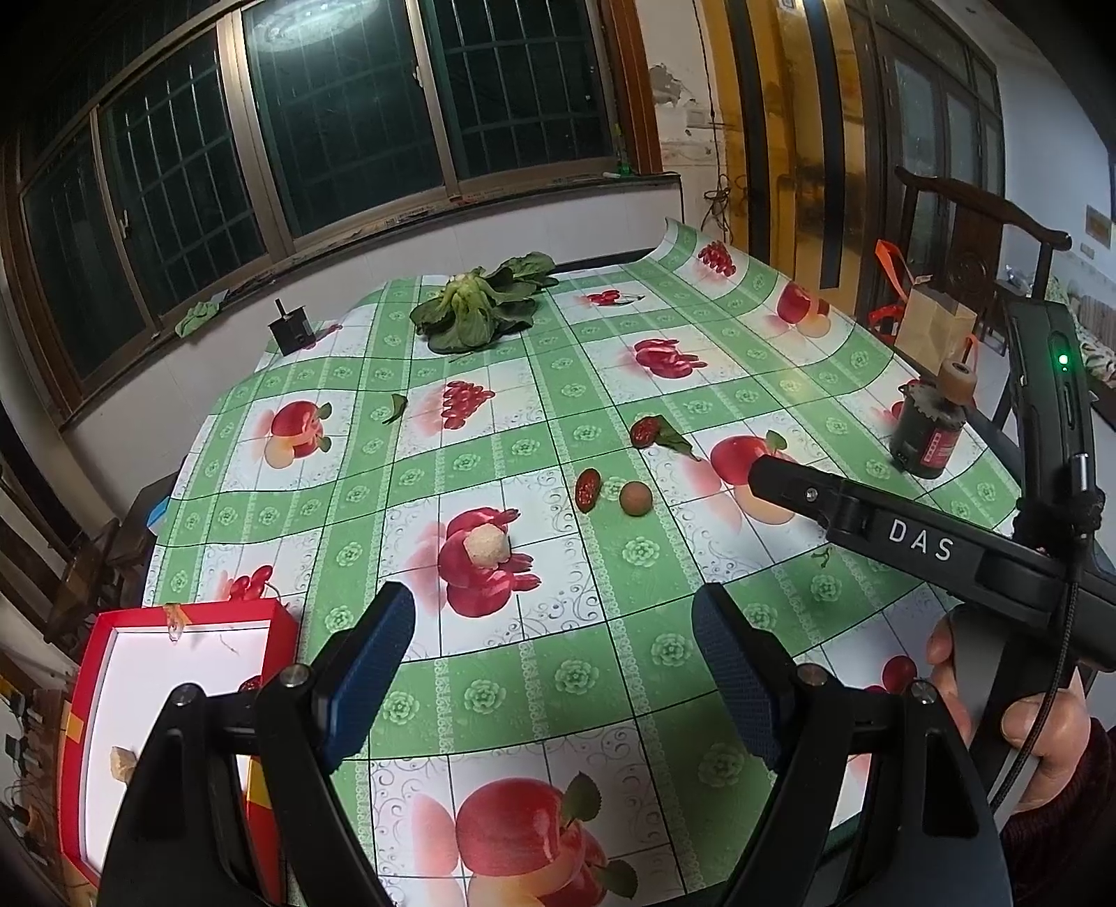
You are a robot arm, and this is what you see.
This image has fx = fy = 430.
Q1. For a person standing where the camera is and facing the same way, which hand, right or left, is nearer to the small black box at pixel (x=291, y=330)?
A1. left

Q2. Told to pick the object farther left in the photo, which should the robot choose: the pale peeled fruit at pixel (x=487, y=545) or the leaf?
A2. the pale peeled fruit

